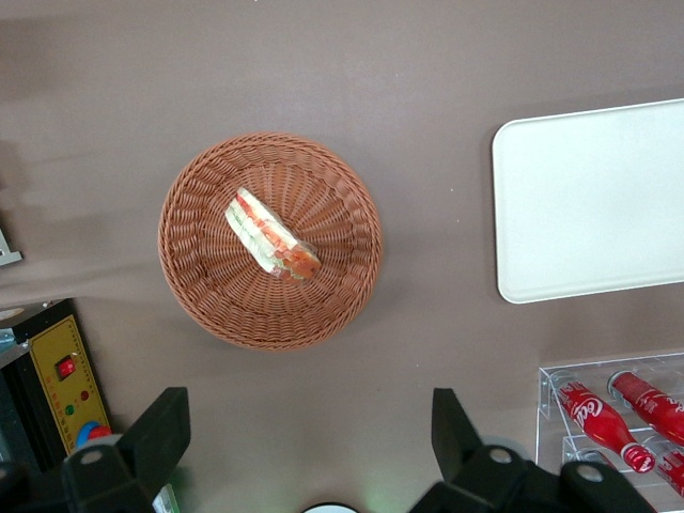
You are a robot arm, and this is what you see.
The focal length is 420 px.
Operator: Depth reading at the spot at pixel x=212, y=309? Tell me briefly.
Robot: About 58.3 centimetres from the camera.
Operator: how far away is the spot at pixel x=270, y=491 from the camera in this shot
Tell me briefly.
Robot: Depth: 69.8 centimetres.
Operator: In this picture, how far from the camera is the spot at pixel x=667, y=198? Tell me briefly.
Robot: Close to 59.9 centimetres.
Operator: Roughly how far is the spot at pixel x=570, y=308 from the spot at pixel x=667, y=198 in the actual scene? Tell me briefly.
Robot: Approximately 20.8 centimetres.
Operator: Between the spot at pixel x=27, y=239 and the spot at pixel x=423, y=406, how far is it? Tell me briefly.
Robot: ~64.2 centimetres
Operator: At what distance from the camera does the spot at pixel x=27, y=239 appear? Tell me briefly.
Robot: Roughly 58.4 centimetres from the viewpoint.
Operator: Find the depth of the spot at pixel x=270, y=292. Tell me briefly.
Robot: The depth is 60.4 centimetres.
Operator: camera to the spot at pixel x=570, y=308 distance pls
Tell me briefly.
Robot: Approximately 63.6 centimetres.
